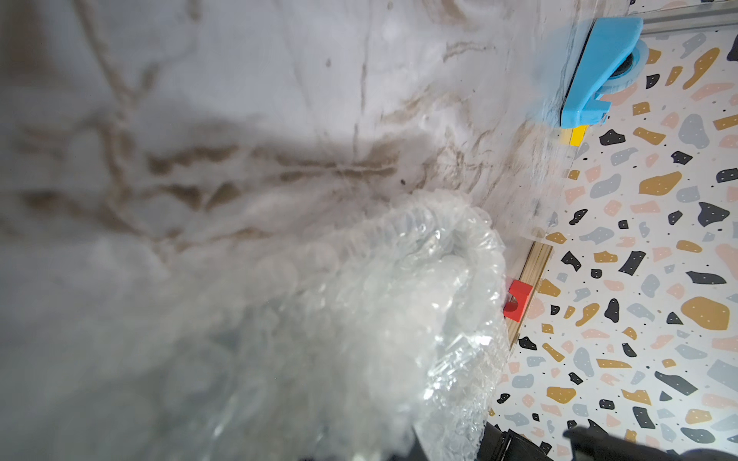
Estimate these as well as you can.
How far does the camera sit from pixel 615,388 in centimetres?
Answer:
58.8
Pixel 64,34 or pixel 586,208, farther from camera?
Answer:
pixel 586,208
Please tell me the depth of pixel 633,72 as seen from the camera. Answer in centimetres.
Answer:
28.0
